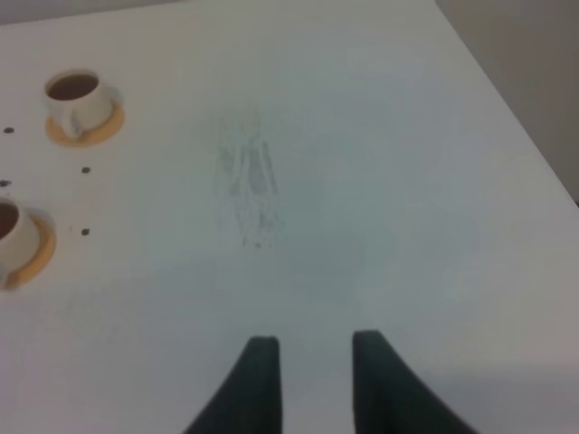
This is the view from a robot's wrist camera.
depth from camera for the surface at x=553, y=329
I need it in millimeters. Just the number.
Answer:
329
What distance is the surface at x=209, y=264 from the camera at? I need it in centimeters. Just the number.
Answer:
37.1
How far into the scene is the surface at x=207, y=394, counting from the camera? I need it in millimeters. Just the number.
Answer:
313
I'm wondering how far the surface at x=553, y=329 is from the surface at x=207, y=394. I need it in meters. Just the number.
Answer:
0.208
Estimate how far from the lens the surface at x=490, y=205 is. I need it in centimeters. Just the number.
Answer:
39.4
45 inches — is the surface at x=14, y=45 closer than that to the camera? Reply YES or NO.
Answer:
YES.
